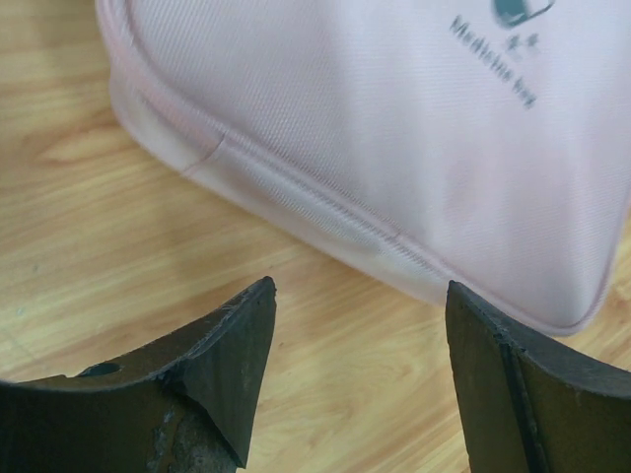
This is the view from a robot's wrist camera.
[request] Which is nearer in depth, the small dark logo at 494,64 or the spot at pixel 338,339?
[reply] the small dark logo at 494,64
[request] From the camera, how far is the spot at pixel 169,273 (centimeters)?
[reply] roughly 22.5 cm
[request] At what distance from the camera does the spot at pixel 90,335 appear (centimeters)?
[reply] roughly 21.4 cm
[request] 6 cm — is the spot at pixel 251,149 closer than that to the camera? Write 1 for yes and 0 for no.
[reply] 0
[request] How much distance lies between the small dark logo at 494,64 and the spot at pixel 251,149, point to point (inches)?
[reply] roughly 4.4 in
